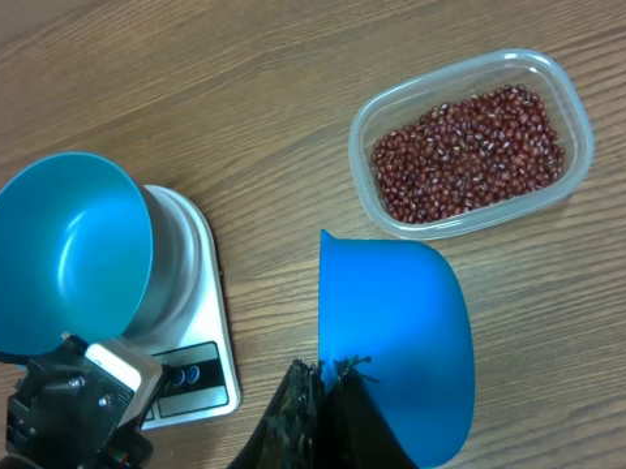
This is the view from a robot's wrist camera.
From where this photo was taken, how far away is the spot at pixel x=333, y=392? 7.8 cm
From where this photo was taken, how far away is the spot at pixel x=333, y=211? 38.3 cm
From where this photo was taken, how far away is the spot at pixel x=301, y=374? 8.4 cm
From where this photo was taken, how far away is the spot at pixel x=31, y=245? 38.4 cm
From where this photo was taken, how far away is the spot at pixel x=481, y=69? 30.1 cm
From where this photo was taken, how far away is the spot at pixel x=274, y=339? 37.7 cm
